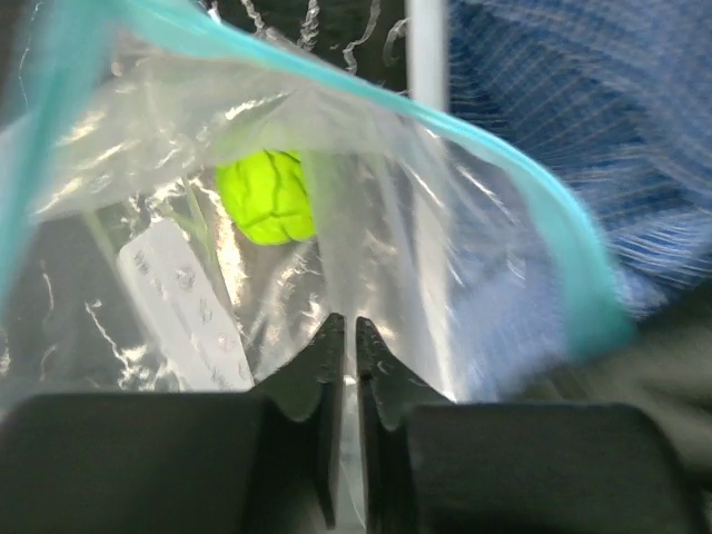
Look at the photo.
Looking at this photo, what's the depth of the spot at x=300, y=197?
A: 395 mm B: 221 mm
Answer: B
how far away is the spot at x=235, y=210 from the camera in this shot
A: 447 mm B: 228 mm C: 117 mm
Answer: B
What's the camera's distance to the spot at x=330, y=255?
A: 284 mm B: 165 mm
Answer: A
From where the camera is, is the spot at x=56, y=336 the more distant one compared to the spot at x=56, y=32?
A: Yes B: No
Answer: A
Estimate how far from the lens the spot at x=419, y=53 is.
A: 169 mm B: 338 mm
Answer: A
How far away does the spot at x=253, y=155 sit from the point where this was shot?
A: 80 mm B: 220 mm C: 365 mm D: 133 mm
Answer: B
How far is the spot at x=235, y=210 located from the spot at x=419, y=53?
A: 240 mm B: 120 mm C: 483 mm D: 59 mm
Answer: B
